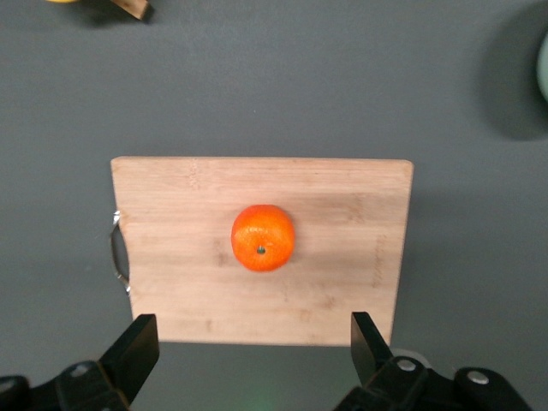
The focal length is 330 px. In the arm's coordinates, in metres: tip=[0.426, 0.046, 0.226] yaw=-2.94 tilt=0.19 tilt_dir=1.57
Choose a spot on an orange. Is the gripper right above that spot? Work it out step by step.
Orange: at (263, 231)
Going straight down, the gripper lands at: (272, 225)
Gap right in the image ≈ -0.009 m
Gap up in the image ≈ -0.005 m
Image right, in the arm's axes = (cos(yaw), sin(yaw)) = (cos(-2.94), sin(-2.94)) = (-0.980, -0.200)
Image up, in the arm's axes = (-sin(yaw), cos(yaw)) = (0.200, -0.980)
Move = gap right * image right + gap up * image up = -0.009 * (-0.980, -0.200) + (-0.005) * (0.200, -0.980) = (0.008, 0.007) m
Goal = tip + move = (0.426, 0.046) + (0.008, 0.007) = (0.434, 0.053) m
Distance to move = sqrt(0.008^2 + 0.007^2) = 0.011 m
Lined up (within 0.02 m)? 0.011 < 0.02, so yes
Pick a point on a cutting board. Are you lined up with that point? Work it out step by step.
Cutting board: at (180, 205)
Going straight down, the gripper lands at: (272, 225)
Gap right in the image ≈ -0.108 m
Gap up in the image ≈ 0.009 m
Image right, in the arm's axes = (cos(yaw), sin(yaw)) = (cos(-2.94), sin(-2.94)) = (-0.980, -0.200)
Image up, in the arm's axes = (-sin(yaw), cos(yaw)) = (0.200, -0.980)
Move = gap right * image right + gap up * image up = -0.108 * (-0.980, -0.200) + 0.009 * (0.200, -0.980) = (0.108, 0.013) m
Goal = tip + move = (0.426, 0.046) + (0.108, 0.013) = (0.534, 0.059) m
Distance to move = sqrt(0.108^2 + 0.013^2) = 0.109 m
Lined up (within 0.02 m)? 0.109 >= 0.02, so no
